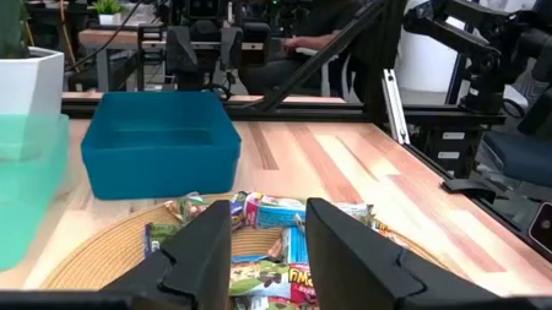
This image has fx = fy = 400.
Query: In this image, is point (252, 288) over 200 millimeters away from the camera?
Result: yes
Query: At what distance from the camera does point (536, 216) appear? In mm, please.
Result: That's 443 millimeters.
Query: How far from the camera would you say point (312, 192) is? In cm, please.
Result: 51 centimeters.
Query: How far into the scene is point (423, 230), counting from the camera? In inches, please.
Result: Somewhere near 18 inches.
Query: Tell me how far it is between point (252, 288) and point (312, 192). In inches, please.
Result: Approximately 9 inches.
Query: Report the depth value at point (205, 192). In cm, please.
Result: It's about 47 centimeters away.
